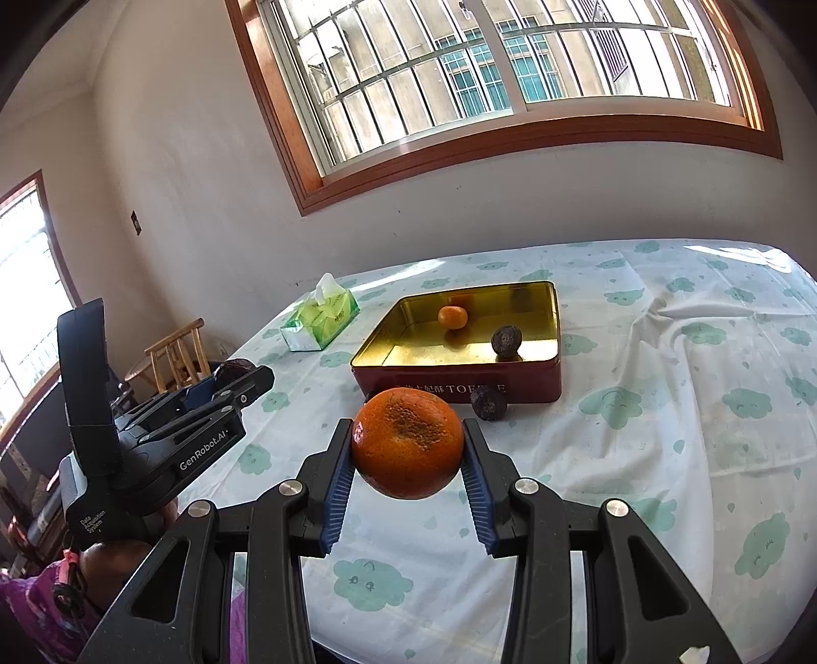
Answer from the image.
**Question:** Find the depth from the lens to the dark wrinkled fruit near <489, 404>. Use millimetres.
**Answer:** Estimated at 285 millimetres.

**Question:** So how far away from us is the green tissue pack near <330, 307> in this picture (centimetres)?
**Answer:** Close to 56.8 centimetres.

